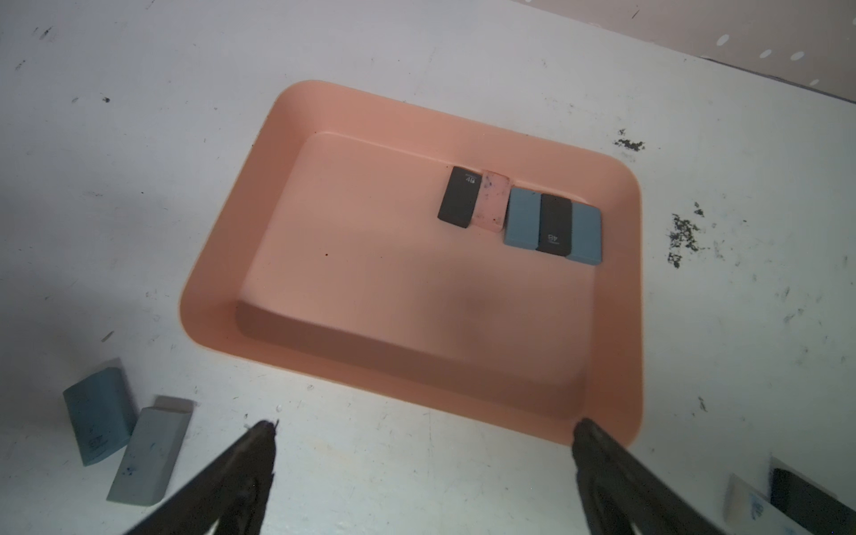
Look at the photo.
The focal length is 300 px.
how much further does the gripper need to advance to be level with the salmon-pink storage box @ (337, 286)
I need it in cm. 12.5 cm
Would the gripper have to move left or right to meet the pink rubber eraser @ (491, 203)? right
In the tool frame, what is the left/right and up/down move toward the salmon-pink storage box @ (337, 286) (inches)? left 2.6 in; down 0.9 in
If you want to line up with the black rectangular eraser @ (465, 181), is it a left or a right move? right
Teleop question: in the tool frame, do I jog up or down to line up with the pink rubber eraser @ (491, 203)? up
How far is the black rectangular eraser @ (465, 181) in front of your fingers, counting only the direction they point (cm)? 18.1 cm
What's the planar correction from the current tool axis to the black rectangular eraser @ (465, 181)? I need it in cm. right 3.0 cm; up 3.6 cm
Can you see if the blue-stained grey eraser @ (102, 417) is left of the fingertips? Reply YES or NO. YES
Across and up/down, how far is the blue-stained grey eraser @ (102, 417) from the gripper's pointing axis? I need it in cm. left 19.0 cm; down 6.5 cm
